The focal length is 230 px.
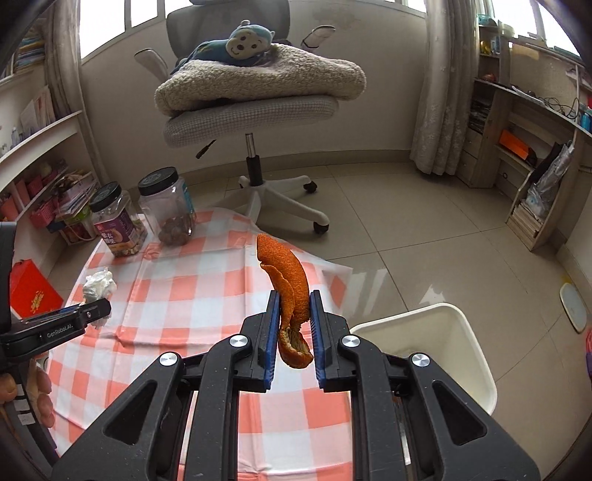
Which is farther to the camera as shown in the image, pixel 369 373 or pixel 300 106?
pixel 300 106

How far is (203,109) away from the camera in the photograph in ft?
1.485

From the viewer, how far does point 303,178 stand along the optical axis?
1035 millimetres

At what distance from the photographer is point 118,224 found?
39.0 centimetres

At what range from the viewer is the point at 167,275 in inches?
15.79

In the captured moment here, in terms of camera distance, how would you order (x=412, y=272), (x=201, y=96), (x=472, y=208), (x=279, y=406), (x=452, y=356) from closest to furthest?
1. (x=279, y=406)
2. (x=452, y=356)
3. (x=201, y=96)
4. (x=412, y=272)
5. (x=472, y=208)

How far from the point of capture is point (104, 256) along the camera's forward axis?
1.489 ft

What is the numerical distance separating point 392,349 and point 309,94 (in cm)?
59.7

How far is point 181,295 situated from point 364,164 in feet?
4.251

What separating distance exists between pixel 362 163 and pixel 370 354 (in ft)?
4.719

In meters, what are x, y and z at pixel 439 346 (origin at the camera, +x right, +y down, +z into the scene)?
(0.270, 0.196, 0.336)

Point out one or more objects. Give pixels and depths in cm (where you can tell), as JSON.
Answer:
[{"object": "red box", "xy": [33, 292]}, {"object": "white trash bin", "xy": [429, 352]}, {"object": "office chair", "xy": [252, 111], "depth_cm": 44.1}, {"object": "curled orange peel", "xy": [292, 292], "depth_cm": 11.4}]

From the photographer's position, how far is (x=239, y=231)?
480 mm

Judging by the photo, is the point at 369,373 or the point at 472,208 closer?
the point at 369,373

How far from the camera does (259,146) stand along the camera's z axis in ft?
3.979

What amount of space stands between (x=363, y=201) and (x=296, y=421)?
956mm

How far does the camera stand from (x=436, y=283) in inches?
25.78

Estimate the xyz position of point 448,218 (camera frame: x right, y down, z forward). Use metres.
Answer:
(0.725, -0.114, 0.906)
